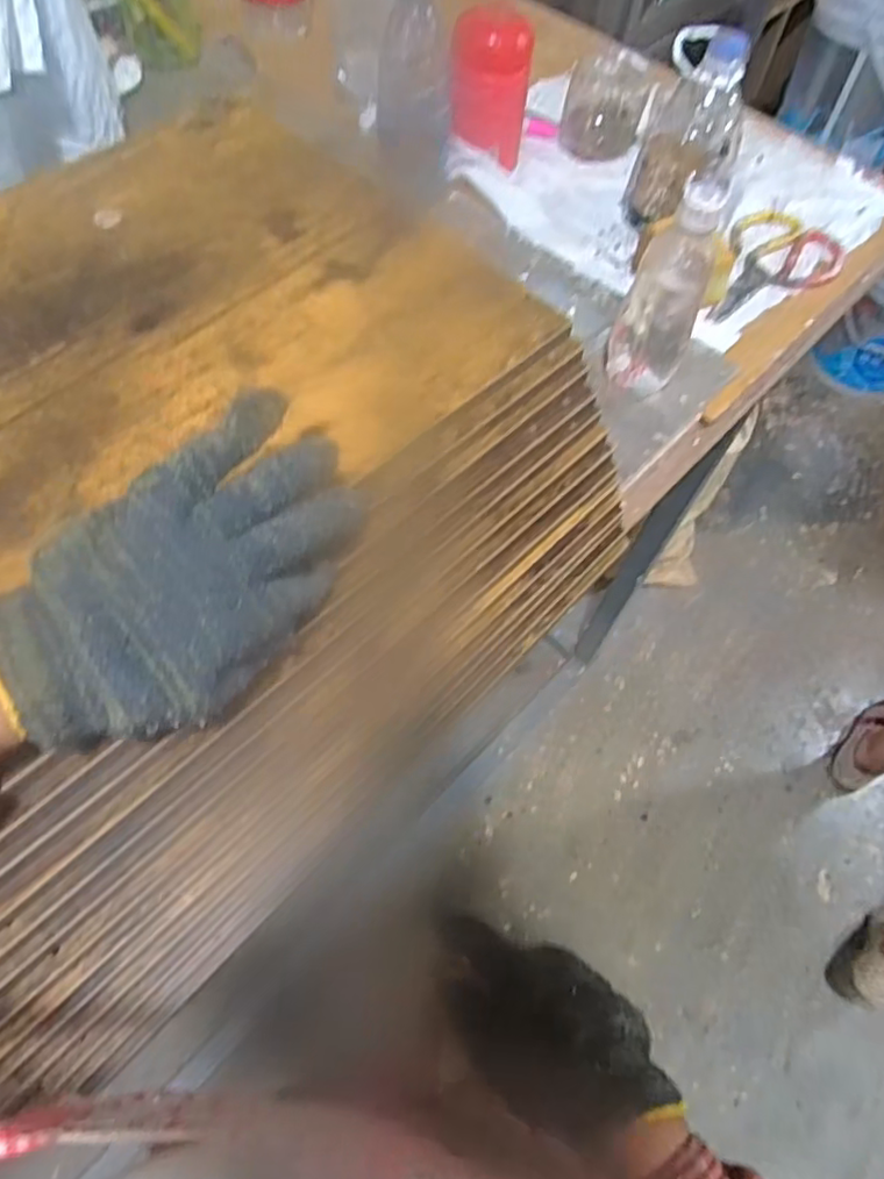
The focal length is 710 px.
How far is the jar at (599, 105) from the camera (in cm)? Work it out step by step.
Edges: (607, 53), (606, 161)
Real size ≈ 12.4 cm
Size in pixels = sqrt((607 - 606)^2 + (161 - 53)^2) = 108 px
Depth = focal length * real size / size in pixels = 710 * 12.4 / 108 = 81.5 cm
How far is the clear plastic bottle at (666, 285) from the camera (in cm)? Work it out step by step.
Edges: (714, 176), (628, 390)
Real size ≈ 18.5 cm
Size in pixels = sqrt((714 - 628)^2 + (390 - 176)^2) = 231 px
Depth = focal length * real size / size in pixels = 710 * 18.5 / 231 = 56.9 cm
